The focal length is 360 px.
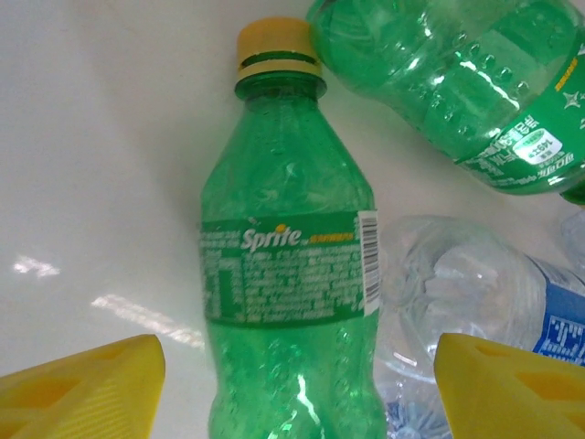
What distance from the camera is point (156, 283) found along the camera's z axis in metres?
0.14

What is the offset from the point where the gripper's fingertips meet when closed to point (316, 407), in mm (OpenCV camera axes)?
(5, 18, 8)

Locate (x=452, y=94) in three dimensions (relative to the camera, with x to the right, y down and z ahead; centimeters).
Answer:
(4.9, -3.8, 11.0)

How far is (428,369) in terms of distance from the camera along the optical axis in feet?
0.41

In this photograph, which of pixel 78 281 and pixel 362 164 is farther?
pixel 362 164

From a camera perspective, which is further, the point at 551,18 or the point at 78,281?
the point at 78,281

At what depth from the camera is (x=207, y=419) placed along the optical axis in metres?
0.16

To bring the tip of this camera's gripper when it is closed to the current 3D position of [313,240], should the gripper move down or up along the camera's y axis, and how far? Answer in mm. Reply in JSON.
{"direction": "up", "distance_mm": 29}

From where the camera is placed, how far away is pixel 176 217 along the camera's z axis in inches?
5.60

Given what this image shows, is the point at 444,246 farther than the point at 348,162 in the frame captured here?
Yes

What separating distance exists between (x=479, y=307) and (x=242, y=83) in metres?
0.11

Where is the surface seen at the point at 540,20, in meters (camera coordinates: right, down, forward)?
(0.073, -0.059, 0.105)

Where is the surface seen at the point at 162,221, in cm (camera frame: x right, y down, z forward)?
(-5.1, 0.1, 14.1)

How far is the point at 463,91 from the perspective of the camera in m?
0.11

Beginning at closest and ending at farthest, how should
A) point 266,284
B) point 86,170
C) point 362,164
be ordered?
1. point 266,284
2. point 86,170
3. point 362,164

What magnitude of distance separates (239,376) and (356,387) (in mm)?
35

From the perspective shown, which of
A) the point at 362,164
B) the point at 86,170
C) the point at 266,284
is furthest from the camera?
the point at 362,164

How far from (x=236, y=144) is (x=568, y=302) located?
0.443 ft

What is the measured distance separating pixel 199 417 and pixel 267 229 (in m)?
0.11

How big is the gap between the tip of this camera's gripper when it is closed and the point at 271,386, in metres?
0.02

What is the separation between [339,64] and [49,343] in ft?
0.49

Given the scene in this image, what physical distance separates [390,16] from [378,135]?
0.207 ft

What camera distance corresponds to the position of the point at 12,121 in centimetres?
12.2

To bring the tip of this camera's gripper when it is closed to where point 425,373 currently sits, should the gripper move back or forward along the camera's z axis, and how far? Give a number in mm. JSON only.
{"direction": "forward", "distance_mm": 33}

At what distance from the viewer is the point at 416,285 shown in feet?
0.42

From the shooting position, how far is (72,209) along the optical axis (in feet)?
0.43

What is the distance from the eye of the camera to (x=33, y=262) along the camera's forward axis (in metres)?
0.13
